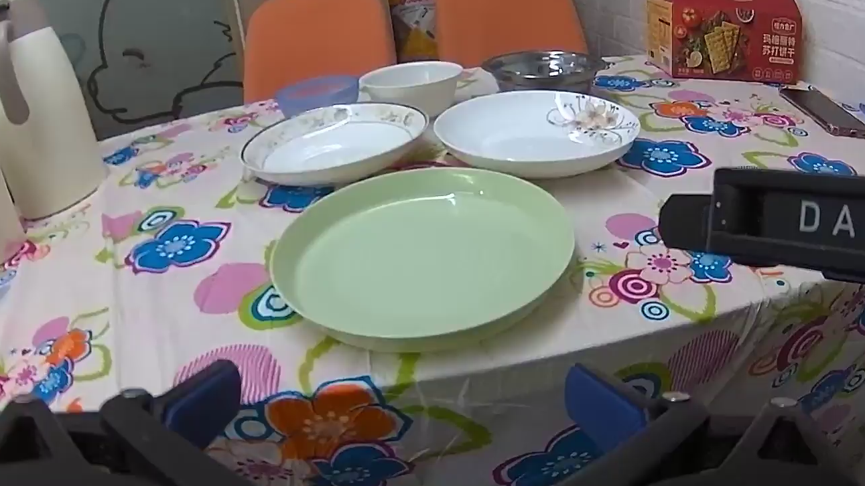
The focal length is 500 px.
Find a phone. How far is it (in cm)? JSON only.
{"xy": [824, 110], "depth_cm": 44.2}
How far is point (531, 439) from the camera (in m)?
0.257
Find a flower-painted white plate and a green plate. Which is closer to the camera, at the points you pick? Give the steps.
Flower-painted white plate: pixel (535, 130), depth ≈ 45.7 cm
Green plate: pixel (423, 259), depth ≈ 30.6 cm
Comparison: 30.6 < 45.7
Closer to the camera: green plate
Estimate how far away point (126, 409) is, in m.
0.082
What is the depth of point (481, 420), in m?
0.243
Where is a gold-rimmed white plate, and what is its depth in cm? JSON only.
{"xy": [332, 142], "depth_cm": 48.9}
